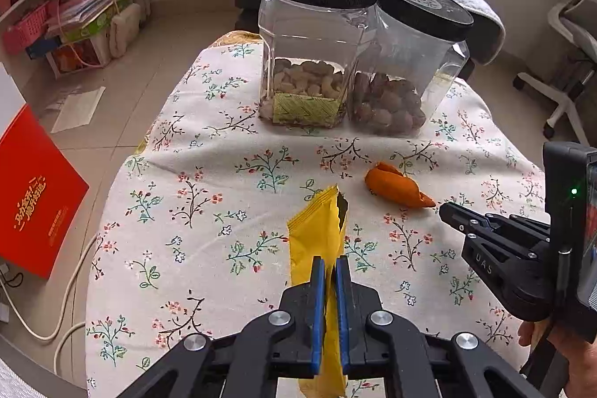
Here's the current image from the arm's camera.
To grasp the small orange scrap, the gripper must open about 26 mm.
Tip to tip, the small orange scrap measures about 67 mm.
As for the floral cloth and the small orange scrap, the farther away is the small orange scrap.
